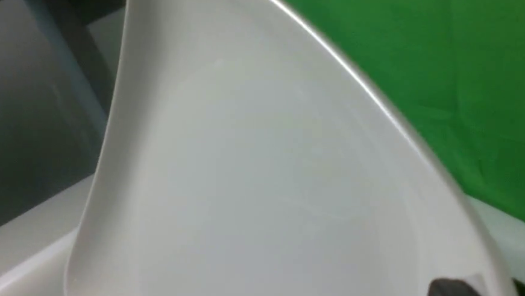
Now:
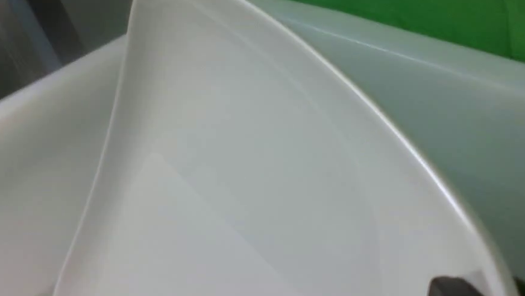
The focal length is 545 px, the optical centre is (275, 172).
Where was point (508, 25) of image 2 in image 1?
[459, 171]
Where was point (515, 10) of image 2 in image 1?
[463, 163]
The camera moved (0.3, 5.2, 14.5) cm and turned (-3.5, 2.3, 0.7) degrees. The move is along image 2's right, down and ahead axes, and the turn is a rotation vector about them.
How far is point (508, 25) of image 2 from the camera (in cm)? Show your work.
Match in image 1: (459, 171)
Lens distortion: small
With the camera's turn undone = (459, 171) rotated by (3.5, -2.3, -0.7) degrees = (435, 136)
Disparity in y = 136 - 25 = 111 px
Pixels from centre = 136 - 172 = -36 px
Depth = (focal length * move down - pixels from centre * move ahead) / disparity = (545 * 5.2 - (-36) * 14.5) / 111 = (2834 - (-522)) / 111 = 3356 / 111 = 30.2 cm
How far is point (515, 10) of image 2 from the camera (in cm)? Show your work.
Match in image 1: (463, 163)
Lens distortion: small
With the camera's turn undone = (463, 163) rotated by (3.5, -2.3, -0.7) degrees = (439, 128)
Disparity in y = 128 - 10 = 118 px
Pixels from centre = 128 - 172 = -44 px
Depth = (focal length * move down - pixels from centre * move ahead) / disparity = (545 * 5.2 - (-44) * 14.5) / 118 = (2834 - (-638)) / 118 = 3472 / 118 = 29.4 cm
